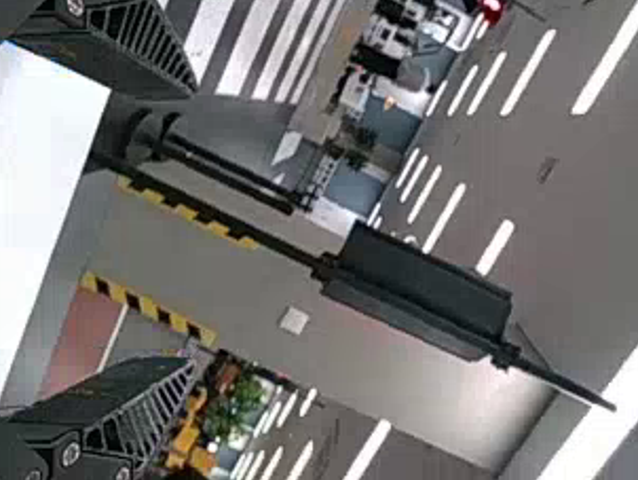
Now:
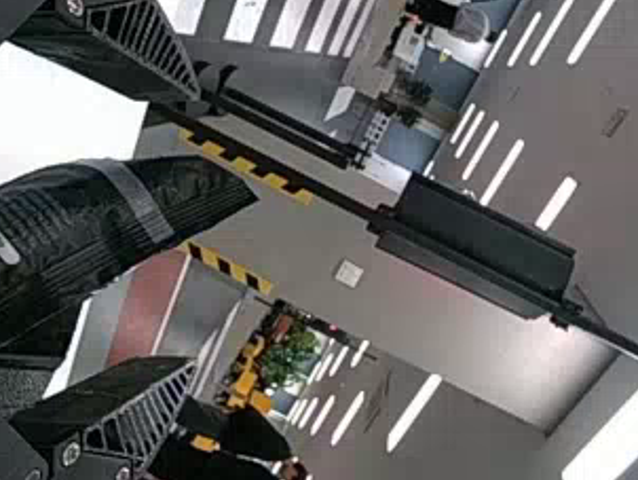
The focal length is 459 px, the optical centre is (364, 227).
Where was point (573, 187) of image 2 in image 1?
[511, 230]
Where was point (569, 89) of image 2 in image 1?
[504, 139]
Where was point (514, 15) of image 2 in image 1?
[452, 68]
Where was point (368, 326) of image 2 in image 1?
[316, 375]
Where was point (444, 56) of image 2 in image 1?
[388, 104]
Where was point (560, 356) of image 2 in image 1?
[502, 397]
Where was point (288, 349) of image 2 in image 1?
[233, 400]
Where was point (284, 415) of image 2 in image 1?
[228, 472]
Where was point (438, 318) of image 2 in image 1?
[384, 363]
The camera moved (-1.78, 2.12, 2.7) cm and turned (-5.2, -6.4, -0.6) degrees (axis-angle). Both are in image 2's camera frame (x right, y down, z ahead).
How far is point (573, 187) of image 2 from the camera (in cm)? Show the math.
Match in image 1: (511, 230)
Lens distortion: small
Without the rotation = (511, 230) rotated by (5.2, 6.4, 0.6) degrees = (571, 189)
Disparity in x = 571 - 573 = -2 px, too small to triangulate
Estimated depth ≈ 397.6 cm
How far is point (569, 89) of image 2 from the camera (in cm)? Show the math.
Match in image 1: (504, 139)
Lens distortion: small
Without the rotation = (504, 139) rotated by (5.2, 6.4, 0.6) degrees = (567, 92)
Disparity in y = 92 - 89 = 3 px, too small to triangulate
Estimated depth ≈ 531.5 cm
